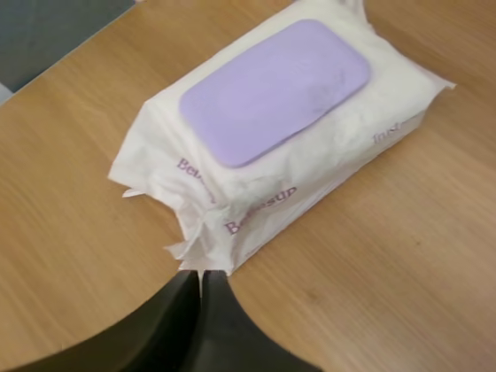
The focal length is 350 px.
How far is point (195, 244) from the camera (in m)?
0.212
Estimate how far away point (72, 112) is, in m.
0.317
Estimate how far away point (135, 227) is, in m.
0.271
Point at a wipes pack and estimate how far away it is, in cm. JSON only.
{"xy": [316, 169], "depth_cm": 20.5}
